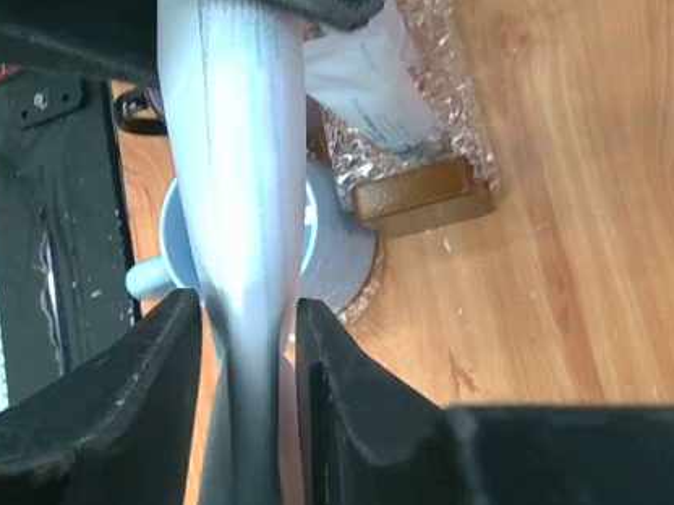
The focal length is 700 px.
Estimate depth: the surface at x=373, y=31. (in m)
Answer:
0.240
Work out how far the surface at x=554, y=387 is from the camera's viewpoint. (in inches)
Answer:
15.1
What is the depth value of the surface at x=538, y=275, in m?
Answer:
0.391
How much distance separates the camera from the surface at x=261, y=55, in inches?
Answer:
5.4
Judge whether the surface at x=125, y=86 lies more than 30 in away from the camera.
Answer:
no
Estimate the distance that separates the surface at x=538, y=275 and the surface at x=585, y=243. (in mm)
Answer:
30
